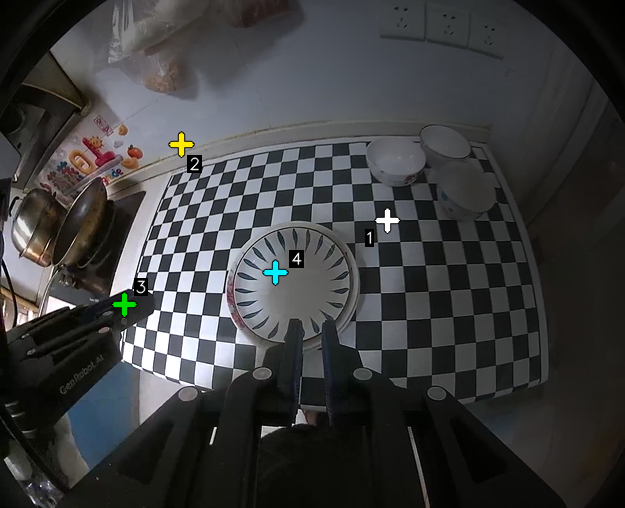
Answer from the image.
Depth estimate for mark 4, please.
Mark 4 sits about 38.8 centimeters away.
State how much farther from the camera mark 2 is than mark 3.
My estimate is 40.6 centimeters.
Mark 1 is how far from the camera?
It's about 40.6 centimeters away.
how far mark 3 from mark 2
About 59.3 centimeters.
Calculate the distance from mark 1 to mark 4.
21.4 centimeters
